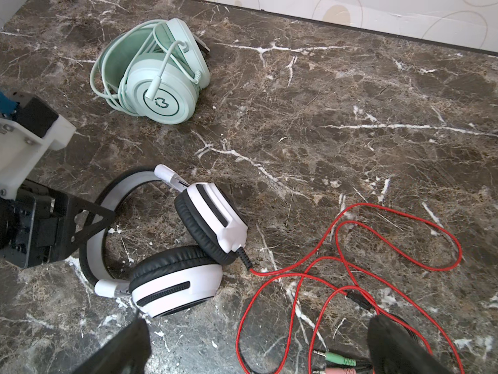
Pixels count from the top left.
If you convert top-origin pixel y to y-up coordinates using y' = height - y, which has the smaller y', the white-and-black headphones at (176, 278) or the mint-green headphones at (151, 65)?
the white-and-black headphones

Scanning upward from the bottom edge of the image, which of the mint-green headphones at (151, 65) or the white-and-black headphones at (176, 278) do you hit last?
the mint-green headphones

